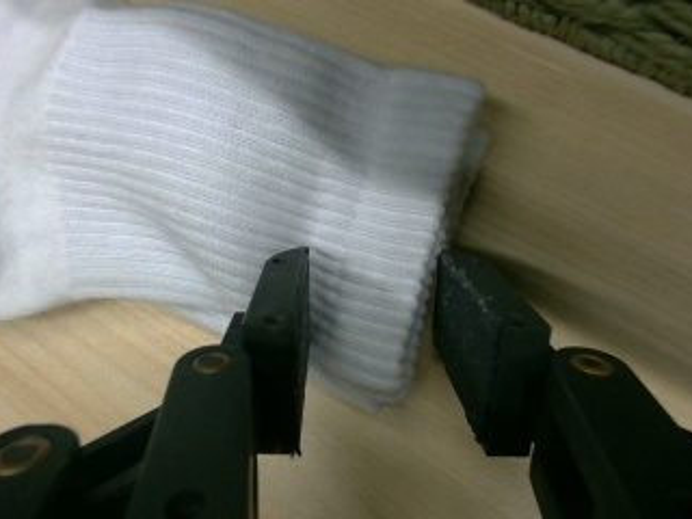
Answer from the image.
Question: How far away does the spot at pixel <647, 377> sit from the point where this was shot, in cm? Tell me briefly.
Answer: The spot at pixel <647, 377> has a depth from the camera of 11.0 cm.

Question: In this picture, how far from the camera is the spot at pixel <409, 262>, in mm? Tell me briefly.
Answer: The distance between the lens and the spot at pixel <409, 262> is 93 mm.

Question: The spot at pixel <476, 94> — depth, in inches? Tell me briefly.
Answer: Looking through the camera, the spot at pixel <476, 94> is about 4.4 in away.

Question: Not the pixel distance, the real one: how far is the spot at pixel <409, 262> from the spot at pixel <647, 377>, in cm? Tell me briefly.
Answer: From the spot at pixel <409, 262> to the spot at pixel <647, 377> it is 6.6 cm.

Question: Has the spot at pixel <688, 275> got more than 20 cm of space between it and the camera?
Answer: No.

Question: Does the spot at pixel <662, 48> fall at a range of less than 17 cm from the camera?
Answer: Yes.

